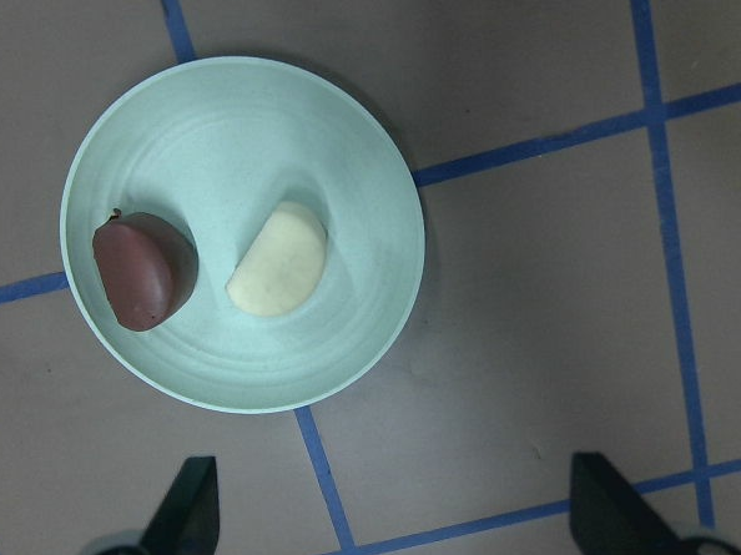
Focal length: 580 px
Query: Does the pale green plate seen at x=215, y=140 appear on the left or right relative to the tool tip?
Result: left
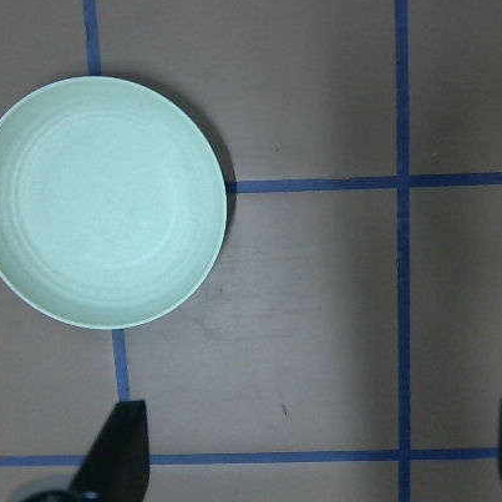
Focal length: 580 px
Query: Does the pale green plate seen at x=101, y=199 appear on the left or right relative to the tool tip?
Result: left
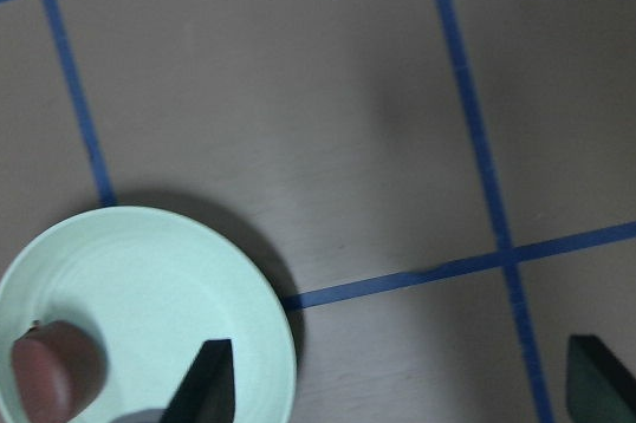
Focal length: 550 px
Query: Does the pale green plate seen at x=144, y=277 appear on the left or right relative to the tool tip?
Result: left
